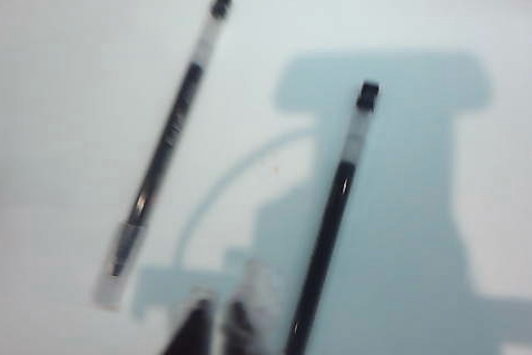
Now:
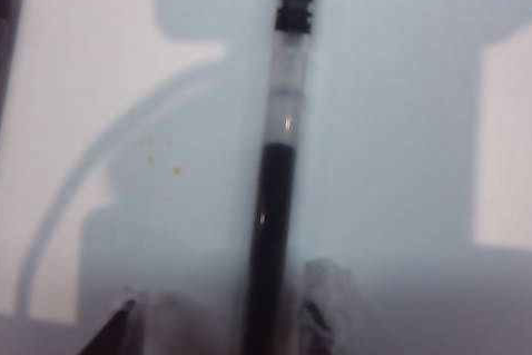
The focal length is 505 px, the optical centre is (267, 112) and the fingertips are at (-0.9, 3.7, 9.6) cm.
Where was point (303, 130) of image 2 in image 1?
[361, 158]
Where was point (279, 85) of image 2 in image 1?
[353, 133]
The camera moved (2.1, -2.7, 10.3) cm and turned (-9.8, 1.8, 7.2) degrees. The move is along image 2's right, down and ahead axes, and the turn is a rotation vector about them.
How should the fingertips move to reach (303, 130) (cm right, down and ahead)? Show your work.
Same point in image 1: (361, 158)
Lens distortion: small
With the camera's turn undone = (361, 158) rotated by (9.8, -1.8, -7.2) degrees = (344, 60)
Shift in y = 60 - 130 = -70 px
Pixels from centre = 60 - 112 = -52 px
Depth = (focal length * move down - pixels from centre * move ahead) / shift = (505 * (-2.7) - (-52) * 10.3) / (-70) = (-1363.5 - (-535.6)) / (-70) = -827.9 / (-70) = 11.8 cm
Right of the camera = (x - centre x) * depth / focal length = (303 - 267) * 11.8 / 505 = 0.8 cm
Down from the camera = (y - centre y) * depth / focal length = (130 - 112) * 11.8 / 505 = 0.4 cm
Offset = (right, down, depth) - fingertips = (0.8, 0.4, 11.8) - (-0.9, 3.7, 9.6) = (1.7, -3.3, 2.2) cm
Between the fingers? no
